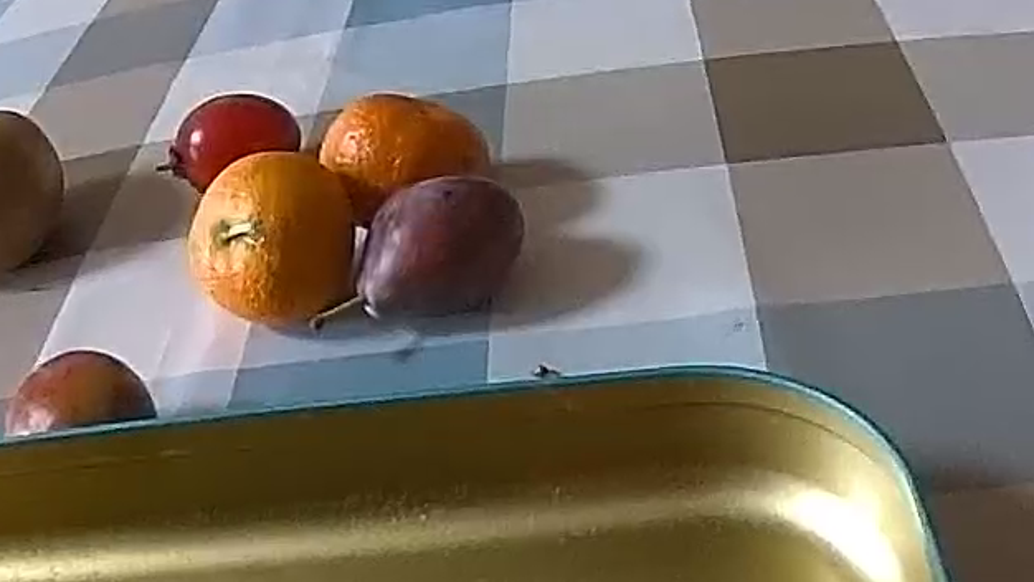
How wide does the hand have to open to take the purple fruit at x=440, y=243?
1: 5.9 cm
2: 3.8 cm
2
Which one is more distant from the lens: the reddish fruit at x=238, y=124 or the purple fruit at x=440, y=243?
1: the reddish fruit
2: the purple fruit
1
